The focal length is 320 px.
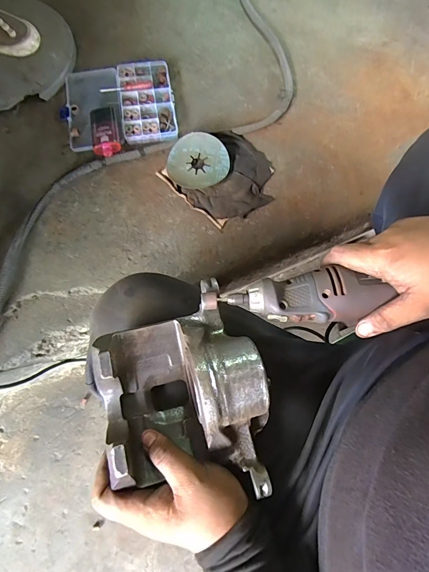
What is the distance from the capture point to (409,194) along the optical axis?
17.23 inches

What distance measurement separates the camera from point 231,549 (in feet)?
0.736

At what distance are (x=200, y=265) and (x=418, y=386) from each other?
0.390 metres

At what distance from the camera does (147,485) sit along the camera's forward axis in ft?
0.804

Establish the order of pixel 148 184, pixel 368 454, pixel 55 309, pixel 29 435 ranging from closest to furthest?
pixel 368 454 < pixel 55 309 < pixel 148 184 < pixel 29 435

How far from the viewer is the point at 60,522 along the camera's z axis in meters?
0.622

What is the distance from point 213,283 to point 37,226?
0.402m

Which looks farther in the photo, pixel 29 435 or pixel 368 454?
pixel 29 435

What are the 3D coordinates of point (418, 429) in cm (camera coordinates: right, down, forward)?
(9.9, 7.0, 15.7)

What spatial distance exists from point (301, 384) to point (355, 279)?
0.119m

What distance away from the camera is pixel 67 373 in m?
0.691

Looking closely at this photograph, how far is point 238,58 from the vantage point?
2.208ft

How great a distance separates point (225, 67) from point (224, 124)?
5.51 inches

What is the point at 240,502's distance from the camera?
0.239 m

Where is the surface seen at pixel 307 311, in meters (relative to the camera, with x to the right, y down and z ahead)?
(0.075, 0.021, 0.263)

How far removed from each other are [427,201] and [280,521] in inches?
16.29

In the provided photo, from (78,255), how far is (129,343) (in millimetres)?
309

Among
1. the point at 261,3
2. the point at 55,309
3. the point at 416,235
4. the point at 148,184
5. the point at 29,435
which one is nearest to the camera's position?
the point at 416,235

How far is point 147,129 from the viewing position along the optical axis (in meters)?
0.596

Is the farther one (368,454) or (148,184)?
(148,184)

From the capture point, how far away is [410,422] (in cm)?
16.6

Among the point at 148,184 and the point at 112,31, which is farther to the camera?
the point at 112,31

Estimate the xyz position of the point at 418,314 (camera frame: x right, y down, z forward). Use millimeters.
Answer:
(151, 21, 239)
